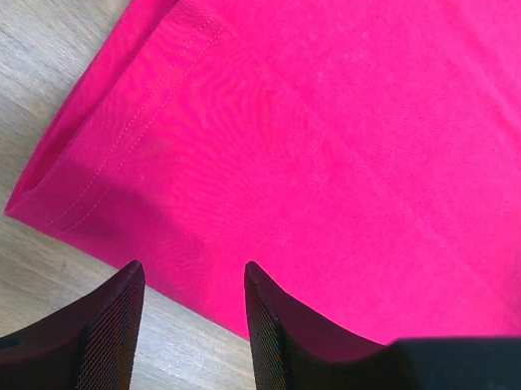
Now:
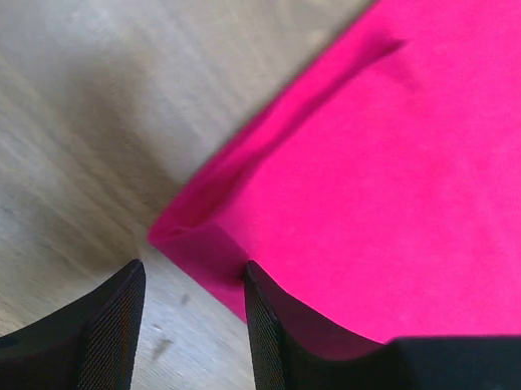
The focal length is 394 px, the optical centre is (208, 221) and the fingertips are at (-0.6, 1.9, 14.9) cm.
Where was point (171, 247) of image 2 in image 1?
[25, 210]
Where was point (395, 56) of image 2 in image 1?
[184, 6]
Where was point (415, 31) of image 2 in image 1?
out of view
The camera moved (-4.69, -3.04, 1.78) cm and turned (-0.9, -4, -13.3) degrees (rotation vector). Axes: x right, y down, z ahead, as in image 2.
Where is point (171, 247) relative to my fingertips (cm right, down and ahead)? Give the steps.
Match in image 1: (25, 210)
Lens distortion: small
Without the rotation = (25, 210) rotated by (0.9, 4, 13.3) degrees = (65, 167)
Disparity in x = 65 - 171 = -106 px
Pixels from centre = 65 - 208 = -143 px
Depth = (focal length · move right - pixels from centre · move ahead) / disparity = (394 · (-4.69) - (-143) · 1.78) / (-106) = (-1847.86 - (-254.54)) / (-106) = -1593.32 / (-106) = 15.0 cm
Right of the camera = (x - centre x) · depth / focal length = (171 - 208) · 15.0 / 394 = -1.4 cm
Down from the camera = (y - centre y) · depth / focal length = (247 - 221) · 15.0 / 394 = 1.0 cm
From the fingertips = (right, down, depth) - fingertips = (-1.4, 1.0, 15.0) - (-0.6, 1.9, 14.9) = (-0.8, -0.9, 0.1) cm
Is that point where the fingertips would close? maybe
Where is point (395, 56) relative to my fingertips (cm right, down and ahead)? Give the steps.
Match in image 1: (184, 6)
Lens distortion: small
Without the rotation = (184, 6) rotated by (0.9, 4, 13.3) degrees = (263, 1)
Disparity in x = 263 - 395 = -132 px
Pixels from centre = 263 - 208 = 55 px
Depth = (focal length · move right - pixels from centre · move ahead) / disparity = (394 · (-4.69) - 55 · 1.78) / (-132) = (-1847.86 - 97.9) / (-132) = -1945.76 / (-132) = 14.7 cm
Right of the camera = (x - centre x) · depth / focal length = (395 - 208) · 14.7 / 394 = 7.0 cm
Down from the camera = (y - centre y) · depth / focal length = (56 - 221) · 14.7 / 394 = -6.2 cm
From the fingertips = (right, down, depth) - fingertips = (7.0, -6.2, 14.7) - (-0.6, 1.9, 14.9) = (7.6, -8.1, -0.2) cm
Is that point where the fingertips would close? no
